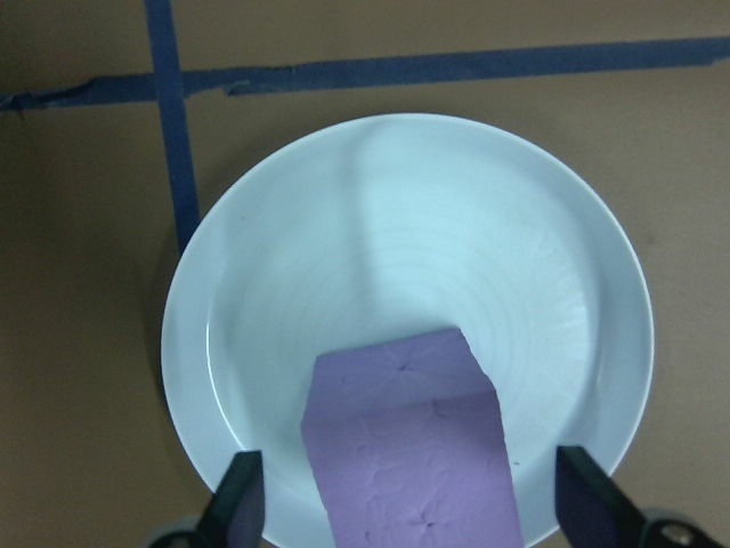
So how far away from us is point [543, 384] in this picture? No need to be exact.
It's about 23 centimetres away.
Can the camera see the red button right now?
no
Please tell me the depth of the purple block at [416, 458] as seen from the camera. No need to be exact.
Looks like 17 centimetres.
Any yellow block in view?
no
How far away from the viewer does point [104, 254] sit? No need to be exact.
The camera is 22 centimetres from point [104, 254].
Where in the image can you see the pale blue plate?
[343, 263]
